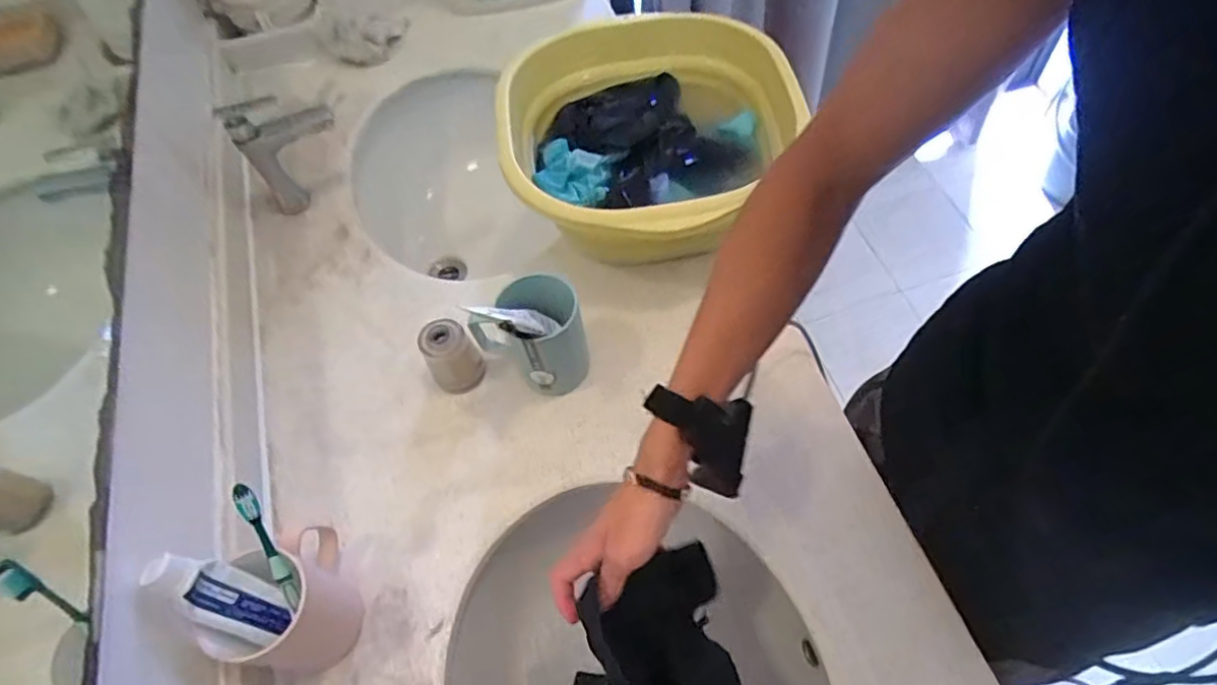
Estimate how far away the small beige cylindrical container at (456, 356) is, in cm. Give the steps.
Edge pixels: (435, 320), (469, 392)
Physical size ~ 8.3 cm
Size in the image = sqrt((469 - 435)**2 + (392 - 320)**2) = 80 px
Focal length ~ 620 px
Depth = focal length * physical size / size in the image = 620 * 8.3 / 80 = 64.3 cm
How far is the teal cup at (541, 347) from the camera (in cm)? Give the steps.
Edge pixels: (468, 329), (585, 329)
Physical size ~ 11.7 cm
Size in the image = 585 - 468 = 117 px
Depth = focal length * physical size / size in the image = 620 * 11.7 / 117 = 62.0 cm
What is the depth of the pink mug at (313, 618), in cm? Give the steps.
Edge pixels: (201, 651), (335, 530)
Physical size ~ 15.3 cm
Size in the image = sqrt((335 - 201)**2 + (651 - 530)**2) = 181 px
Depth = focal length * physical size / size in the image = 620 * 15.3 / 181 = 52.4 cm
